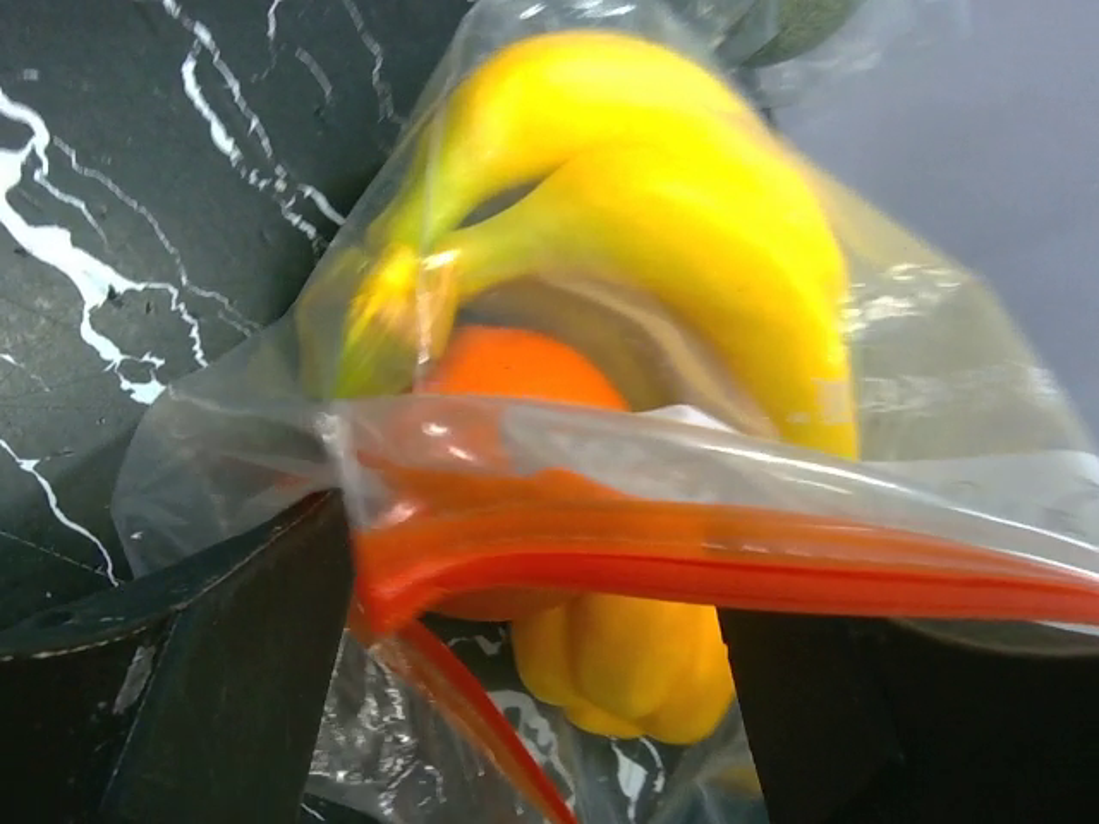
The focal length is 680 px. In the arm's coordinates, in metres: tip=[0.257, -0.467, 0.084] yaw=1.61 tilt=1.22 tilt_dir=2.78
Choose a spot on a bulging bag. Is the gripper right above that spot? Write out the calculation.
Bulging bag: at (620, 378)
Spot straight below the gripper: (365, 509)
Error right in the picture ≈ 0.029 m
Error up in the picture ≈ 0.032 m
Picture right, in the arm's axes = (cos(yaw), sin(yaw)) = (cos(1.61), sin(1.61)) = (-0.039, 0.999)
Picture up, in the arm's axes = (-sin(yaw), cos(yaw)) = (-0.999, -0.039)
Move = error right × picture right + error up × picture up = 0.029 × (-0.039, 0.999) + 0.032 × (-0.999, -0.039) = (-0.033, 0.028) m
Target = tip + move = (0.257, -0.467) + (-0.033, 0.028) = (0.224, -0.439) m
Distance to move = √((-0.033)² + 0.028²) = 0.043 m
Lined up (within 0.02 m)? 0.043 ≥ 0.02, so no
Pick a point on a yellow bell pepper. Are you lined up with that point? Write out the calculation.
Yellow bell pepper: at (631, 668)
Spot straight below the gripper: (365, 509)
Error right in the picture ≈ 0.046 m
Error up in the picture ≈ -0.043 m
Picture right, in the arm's axes = (cos(yaw), sin(yaw)) = (cos(1.61), sin(1.61)) = (-0.039, 0.999)
Picture up, in the arm's axes = (-sin(yaw), cos(yaw)) = (-0.999, -0.039)
Move = error right × picture right + error up × picture up = 0.046 × (-0.039, 0.999) + (-0.043) × (-0.999, -0.039) = (0.041, 0.048) m
Target = tip + move = (0.257, -0.467) + (0.041, 0.048) = (0.298, -0.419) m
Distance to move = √(0.041² + 0.048²) = 0.063 m
Lined up (within 0.02 m)? 0.063 ≥ 0.02, so no
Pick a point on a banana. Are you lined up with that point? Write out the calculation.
Banana: at (555, 95)
Spot straight below the gripper: (365, 509)
Error right in the picture ≈ -0.005 m (measured in the arm's xy plane; from this camera angle, the point appears right of the landing spot)
Error up in the picture ≈ 0.090 m
Picture right, in the arm's axes = (cos(yaw), sin(yaw)) = (cos(1.61), sin(1.61)) = (-0.039, 0.999)
Picture up, in the arm's axes = (-sin(yaw), cos(yaw)) = (-0.999, -0.039)
Move = error right × picture right + error up × picture up = -0.005 × (-0.039, 0.999) + 0.090 × (-0.999, -0.039) = (-0.090, -0.009) m
Target = tip + move = (0.257, -0.467) + (-0.090, -0.009) = (0.167, -0.476) m
Distance to move = √((-0.090)² + (-0.009)²) = 0.090 m
Lined up (within 0.02 m)? 0.090 ≥ 0.02, so no
